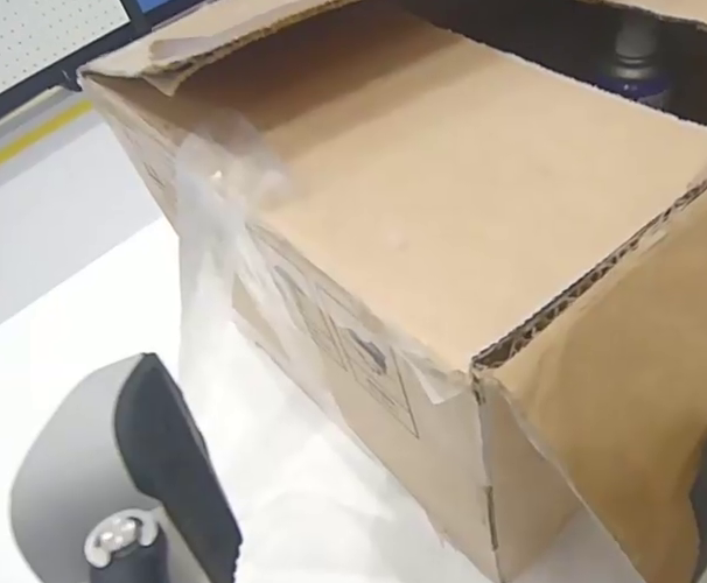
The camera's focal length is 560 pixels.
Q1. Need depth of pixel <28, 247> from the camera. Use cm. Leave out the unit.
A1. 165.0

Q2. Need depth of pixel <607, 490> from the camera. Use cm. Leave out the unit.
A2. 11.7

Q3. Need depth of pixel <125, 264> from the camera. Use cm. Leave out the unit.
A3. 44.4

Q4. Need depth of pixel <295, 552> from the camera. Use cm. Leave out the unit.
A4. 25.9

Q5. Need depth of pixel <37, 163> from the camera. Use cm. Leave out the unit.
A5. 196.9

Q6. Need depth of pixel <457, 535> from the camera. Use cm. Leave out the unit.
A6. 21.8

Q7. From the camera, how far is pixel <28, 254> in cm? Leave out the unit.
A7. 162.8

